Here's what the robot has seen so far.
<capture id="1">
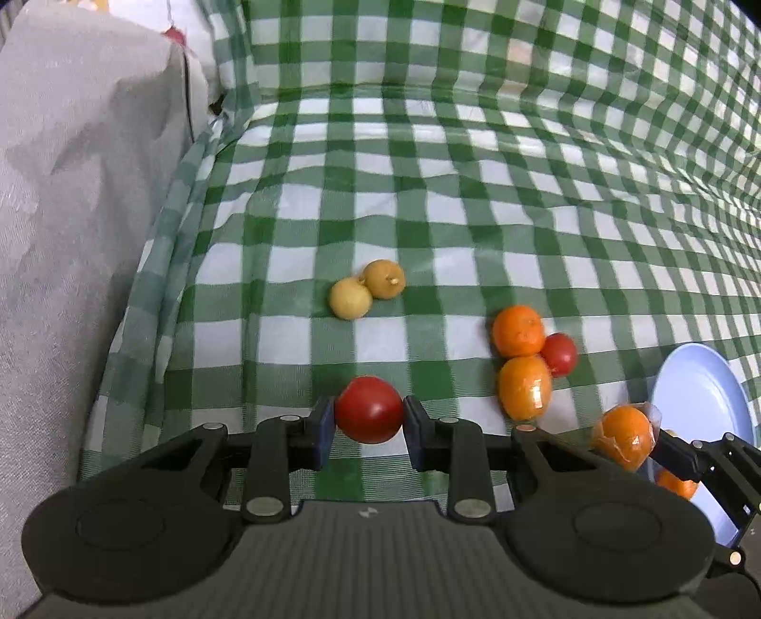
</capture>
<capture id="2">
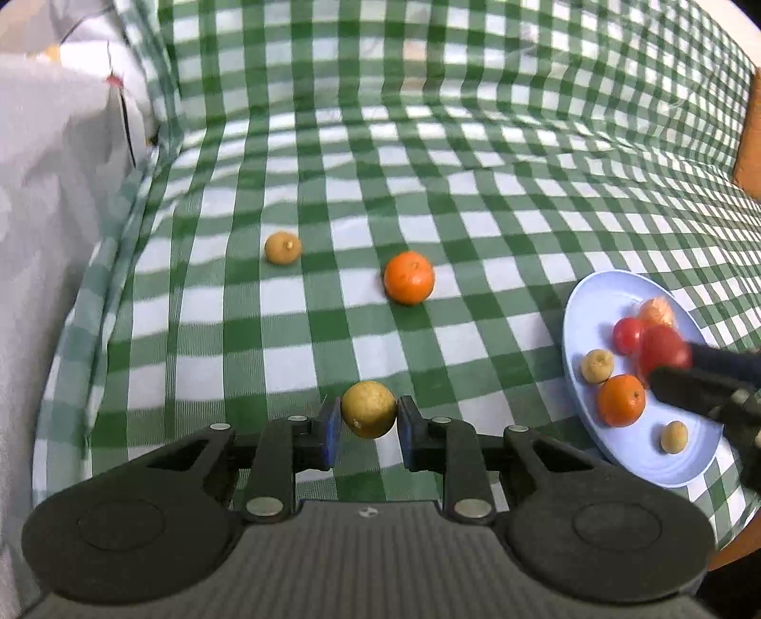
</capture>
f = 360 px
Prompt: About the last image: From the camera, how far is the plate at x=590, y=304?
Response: 0.258 meters, roughly.

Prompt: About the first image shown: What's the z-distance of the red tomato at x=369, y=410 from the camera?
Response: Around 0.139 meters.

